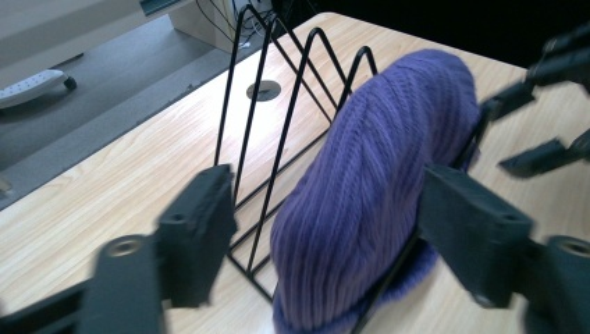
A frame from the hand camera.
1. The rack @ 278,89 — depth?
about 16.7 inches
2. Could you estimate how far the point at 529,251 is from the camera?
about 2.6 inches
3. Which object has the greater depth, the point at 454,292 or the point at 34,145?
the point at 34,145
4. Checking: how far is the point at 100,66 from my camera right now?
about 64.2 inches
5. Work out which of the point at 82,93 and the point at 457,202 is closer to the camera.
the point at 457,202
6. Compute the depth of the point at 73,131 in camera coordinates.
about 51.7 inches
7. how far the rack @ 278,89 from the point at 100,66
about 65.0 inches
